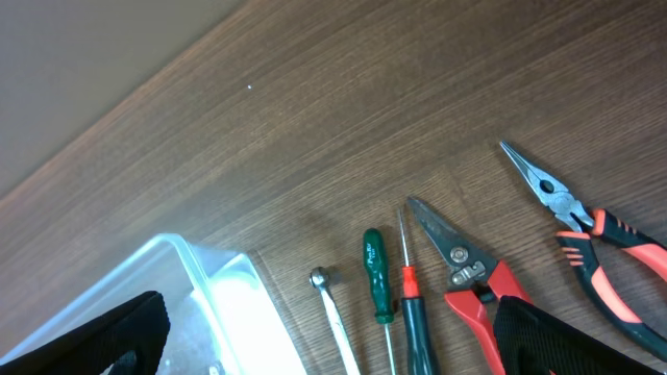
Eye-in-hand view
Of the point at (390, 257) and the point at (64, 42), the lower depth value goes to the point at (390, 257).
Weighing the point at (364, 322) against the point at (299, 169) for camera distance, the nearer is the point at (364, 322).
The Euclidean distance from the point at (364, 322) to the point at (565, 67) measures 25.9 centimeters.
